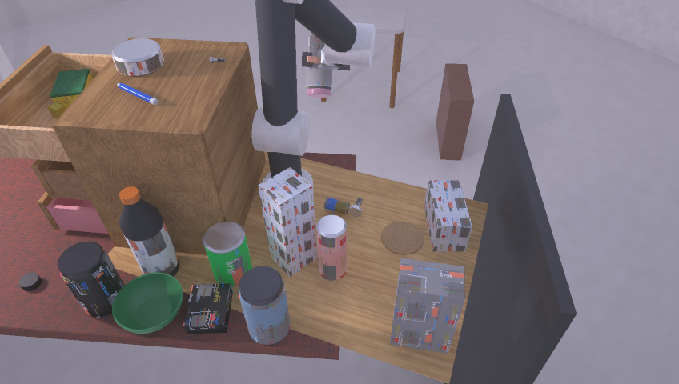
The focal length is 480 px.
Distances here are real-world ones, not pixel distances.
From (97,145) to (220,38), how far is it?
2.64 meters

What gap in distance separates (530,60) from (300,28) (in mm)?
1514

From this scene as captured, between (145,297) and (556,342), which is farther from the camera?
(145,297)

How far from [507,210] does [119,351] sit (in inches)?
53.95

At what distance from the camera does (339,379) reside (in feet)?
5.13

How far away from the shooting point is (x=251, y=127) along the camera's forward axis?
1.02 metres

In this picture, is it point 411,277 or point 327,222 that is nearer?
point 411,277

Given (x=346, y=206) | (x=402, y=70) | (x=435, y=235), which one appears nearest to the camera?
(x=435, y=235)

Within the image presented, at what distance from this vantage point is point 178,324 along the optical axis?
0.86 metres

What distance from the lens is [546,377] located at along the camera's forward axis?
5.135 feet

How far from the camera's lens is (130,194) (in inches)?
31.42

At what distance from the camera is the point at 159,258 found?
879 millimetres

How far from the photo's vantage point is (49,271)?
3.088 feet

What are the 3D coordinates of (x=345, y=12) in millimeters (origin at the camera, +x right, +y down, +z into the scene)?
(30, -907, 2444)

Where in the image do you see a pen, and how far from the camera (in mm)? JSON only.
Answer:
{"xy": [138, 94], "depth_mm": 815}

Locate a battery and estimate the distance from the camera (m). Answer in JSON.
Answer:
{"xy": [336, 206], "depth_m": 1.029}

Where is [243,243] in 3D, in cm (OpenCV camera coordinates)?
(-17.0, 9.1, 85.4)

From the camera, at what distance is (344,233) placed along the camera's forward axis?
83.8 cm

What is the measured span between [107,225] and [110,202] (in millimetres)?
73
